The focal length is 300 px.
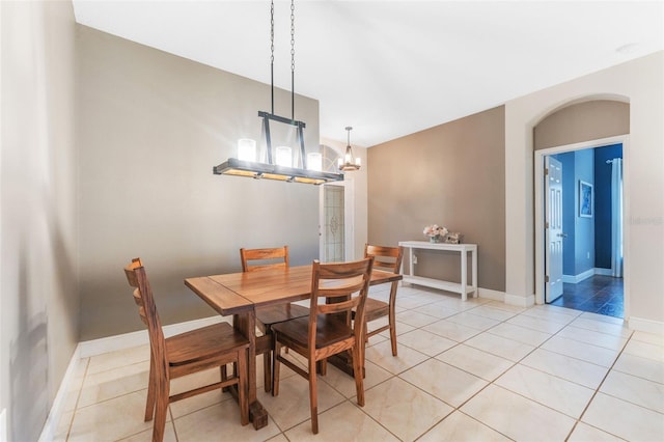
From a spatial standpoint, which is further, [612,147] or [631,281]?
[612,147]

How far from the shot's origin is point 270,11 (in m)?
2.37

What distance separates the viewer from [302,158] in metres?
2.48

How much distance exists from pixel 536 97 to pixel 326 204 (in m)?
3.66

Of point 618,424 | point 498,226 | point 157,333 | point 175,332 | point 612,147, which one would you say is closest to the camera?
point 157,333

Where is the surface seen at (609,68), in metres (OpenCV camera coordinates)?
(2.99, -1.64, 3.19)

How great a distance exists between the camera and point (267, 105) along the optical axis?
3.57 metres

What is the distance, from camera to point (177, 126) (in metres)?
2.99

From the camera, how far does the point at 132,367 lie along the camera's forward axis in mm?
2355

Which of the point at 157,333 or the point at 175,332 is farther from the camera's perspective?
the point at 175,332

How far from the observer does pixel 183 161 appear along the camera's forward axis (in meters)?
3.01

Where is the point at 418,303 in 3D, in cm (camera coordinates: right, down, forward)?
(120, 114, 411)

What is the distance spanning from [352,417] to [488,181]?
12.4 feet

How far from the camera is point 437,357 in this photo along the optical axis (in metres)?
2.48

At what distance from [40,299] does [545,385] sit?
3.18 meters

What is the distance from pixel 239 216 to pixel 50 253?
1716 mm

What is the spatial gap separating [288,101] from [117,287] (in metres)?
2.75

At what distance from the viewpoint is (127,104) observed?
2.73m

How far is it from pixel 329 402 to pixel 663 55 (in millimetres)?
4371

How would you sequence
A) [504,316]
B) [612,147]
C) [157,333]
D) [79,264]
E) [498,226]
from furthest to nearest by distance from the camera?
[612,147]
[498,226]
[504,316]
[79,264]
[157,333]

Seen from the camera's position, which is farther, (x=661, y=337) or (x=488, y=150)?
(x=488, y=150)

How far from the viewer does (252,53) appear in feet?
9.70

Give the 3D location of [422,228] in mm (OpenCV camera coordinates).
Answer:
(1601, 137, 5215)
